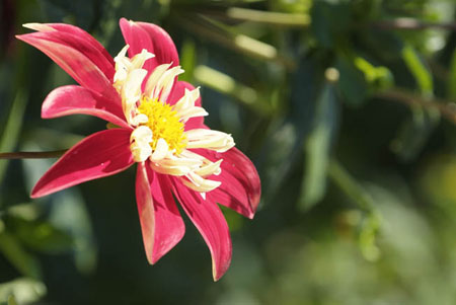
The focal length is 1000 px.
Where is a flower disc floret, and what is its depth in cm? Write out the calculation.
Position in the image: (163, 124)
Endpoints: (143, 96), (181, 151)
Span in the image = √((181 - 143)² + (151 - 96)²) = 67 px
True span ≈ 2.1 cm
Depth = focal length × true span / span in the image = 1000 × 2.1 / 67 = 31.3 cm
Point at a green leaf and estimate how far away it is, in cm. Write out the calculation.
Position in the image: (318, 148)
Endpoints: (308, 208), (330, 84)
Span in the image = √((330 - 308)² + (208 - 84)²) = 126 px
True span ≈ 5.7 cm
Depth = focal length × true span / span in the image = 1000 × 5.7 / 126 = 45.2 cm
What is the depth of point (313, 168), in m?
0.452
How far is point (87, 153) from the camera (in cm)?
27.9
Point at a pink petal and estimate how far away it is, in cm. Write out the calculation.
Position in the image: (157, 213)
Endpoints: (146, 163), (164, 253)
Span in the image = √((164 - 146)² + (253 - 163)²) = 92 px
True span ≈ 2.7 cm
Depth = focal length × true span / span in the image = 1000 × 2.7 / 92 = 29.3 cm
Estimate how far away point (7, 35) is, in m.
0.437
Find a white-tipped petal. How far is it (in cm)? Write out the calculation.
Position in the image: (132, 93)
Endpoints: (128, 122), (136, 69)
Span in the image = √((136 - 128)² + (122 - 69)²) = 54 px
True span ≈ 1.5 cm
Depth = focal length × true span / span in the image = 1000 × 1.5 / 54 = 27.8 cm
